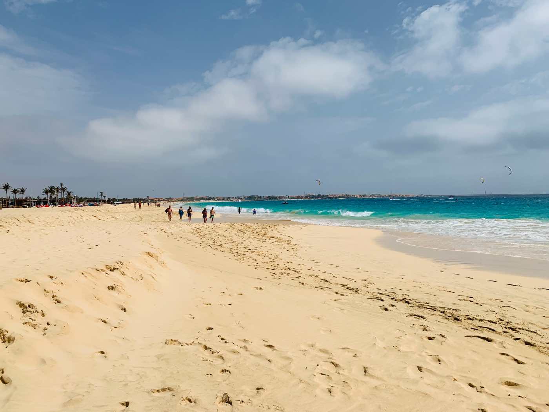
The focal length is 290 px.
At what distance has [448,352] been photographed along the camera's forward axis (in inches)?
162

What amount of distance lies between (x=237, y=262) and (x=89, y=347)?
6.61 m

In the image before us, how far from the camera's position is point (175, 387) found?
3.07 meters

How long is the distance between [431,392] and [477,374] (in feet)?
2.88

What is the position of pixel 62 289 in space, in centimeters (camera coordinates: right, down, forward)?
(-333, 131, 460)

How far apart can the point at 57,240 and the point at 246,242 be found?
802 centimetres

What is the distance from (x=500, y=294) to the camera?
7105 mm

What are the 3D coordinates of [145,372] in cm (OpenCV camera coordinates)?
(-146, 189, 332)

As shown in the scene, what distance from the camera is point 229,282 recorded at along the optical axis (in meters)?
7.55

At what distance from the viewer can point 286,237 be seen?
18.4 metres

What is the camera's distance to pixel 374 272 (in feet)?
31.0

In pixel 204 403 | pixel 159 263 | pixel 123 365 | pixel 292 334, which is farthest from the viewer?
pixel 159 263

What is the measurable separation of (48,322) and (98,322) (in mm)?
628

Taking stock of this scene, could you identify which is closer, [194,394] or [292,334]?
[194,394]

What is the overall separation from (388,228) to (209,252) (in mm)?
19210

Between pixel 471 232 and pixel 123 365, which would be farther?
pixel 471 232

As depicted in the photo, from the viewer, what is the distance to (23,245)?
8.67m

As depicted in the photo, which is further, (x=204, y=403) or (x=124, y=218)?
(x=124, y=218)

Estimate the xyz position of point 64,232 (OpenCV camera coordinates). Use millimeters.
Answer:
(-9331, 1161, 13055)

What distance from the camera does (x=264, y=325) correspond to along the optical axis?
4.93m

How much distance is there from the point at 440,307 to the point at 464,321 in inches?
30.8

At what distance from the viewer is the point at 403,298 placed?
6703mm

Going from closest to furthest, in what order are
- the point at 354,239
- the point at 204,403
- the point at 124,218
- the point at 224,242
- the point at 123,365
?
1. the point at 204,403
2. the point at 123,365
3. the point at 224,242
4. the point at 354,239
5. the point at 124,218
